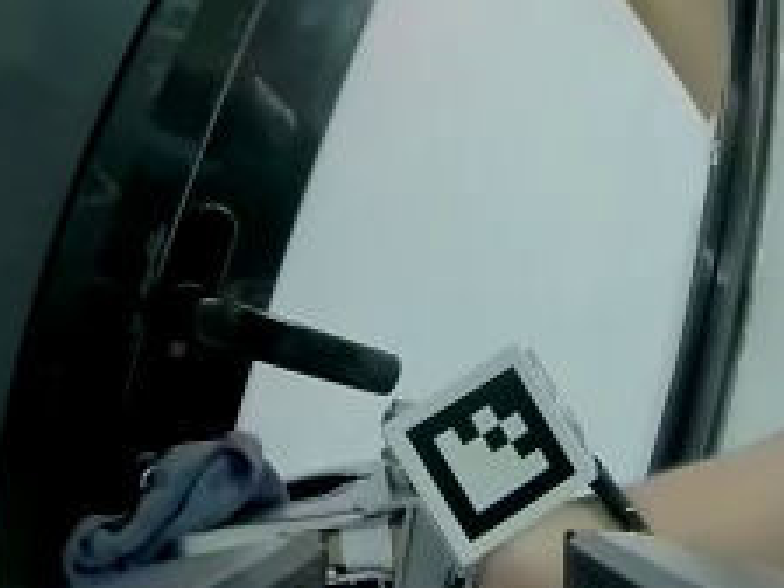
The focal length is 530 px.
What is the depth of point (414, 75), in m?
0.362
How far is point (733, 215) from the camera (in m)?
0.848
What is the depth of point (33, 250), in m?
0.171
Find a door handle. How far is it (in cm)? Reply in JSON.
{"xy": [295, 348], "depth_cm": 25.6}
